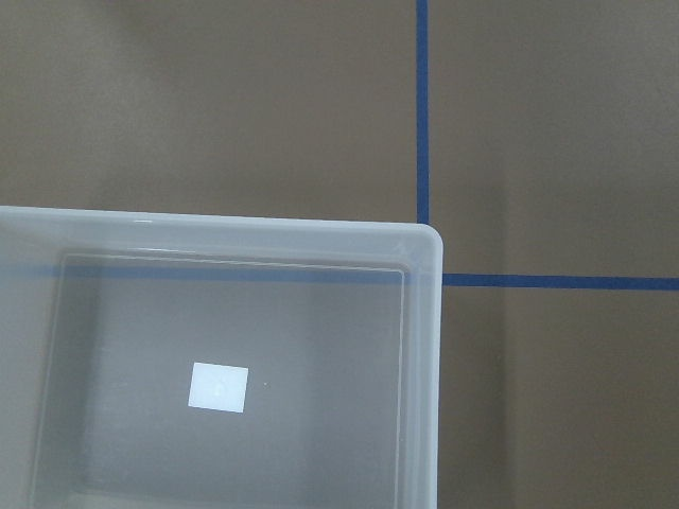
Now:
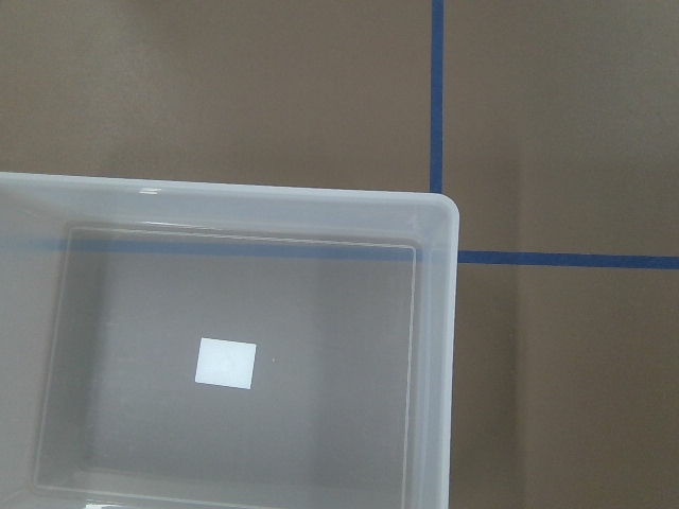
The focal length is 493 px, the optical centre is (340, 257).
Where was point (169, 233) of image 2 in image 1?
[161, 259]
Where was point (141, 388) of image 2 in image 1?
[135, 413]
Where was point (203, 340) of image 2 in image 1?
[195, 365]
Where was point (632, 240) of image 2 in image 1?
[615, 261]
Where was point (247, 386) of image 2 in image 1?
[240, 410]
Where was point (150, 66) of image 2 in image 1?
[141, 94]
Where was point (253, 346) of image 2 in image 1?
[245, 370]
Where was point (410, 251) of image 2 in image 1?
[398, 275]
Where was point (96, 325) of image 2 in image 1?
[89, 350]
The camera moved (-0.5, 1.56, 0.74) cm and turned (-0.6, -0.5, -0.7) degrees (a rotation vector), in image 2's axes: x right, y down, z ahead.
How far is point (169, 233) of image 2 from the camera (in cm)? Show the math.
Match in image 1: (161, 259)
Lens distortion: small
Corrected for the turn = (161, 259) rotated by (0.6, 0.5, 0.7) degrees = (166, 252)
Parallax in y = 252 - 233 = 19 px
Pixels from centre = 252 - 257 = -5 px
Depth = (focal length · move down - pixels from centre · move ahead) / parallax = (493 · 1.56 - (-5) · 0.74) / 19 = (769.08 - (-3.7)) / 19 = 772.78 / 19 = 40.7 cm
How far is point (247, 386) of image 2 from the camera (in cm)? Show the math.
Match in image 1: (240, 410)
Lens distortion: small
Corrected for the turn = (240, 410) rotated by (0.6, 0.5, 0.7) degrees = (243, 403)
Parallax in y = 403 - 386 = 17 px
Pixels from centre = 403 - 257 = 146 px
Depth = (focal length · move down - pixels from centre · move ahead) / parallax = (493 · 1.56 - 146 · 0.74) / 17 = (769.08 - 108.04) / 17 = 661.04 / 17 = 38.9 cm
